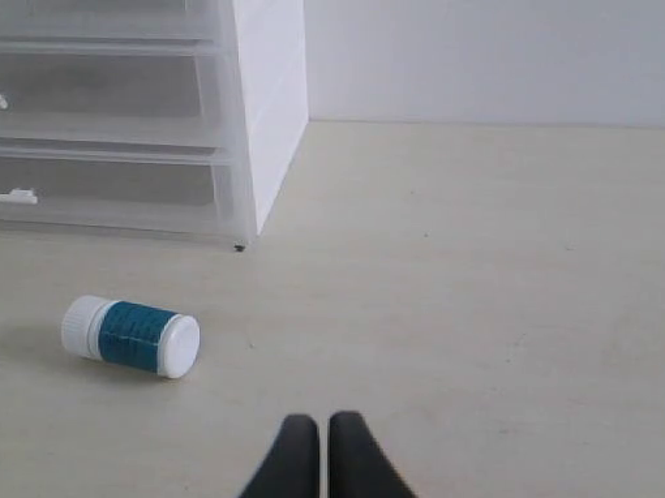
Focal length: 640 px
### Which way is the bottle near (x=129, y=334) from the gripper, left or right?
Left.

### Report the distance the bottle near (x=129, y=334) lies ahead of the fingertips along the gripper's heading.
Roughly 22.8 cm.

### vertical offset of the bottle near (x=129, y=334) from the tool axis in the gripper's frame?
Down: 7.9 cm.

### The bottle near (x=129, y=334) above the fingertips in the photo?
Yes.

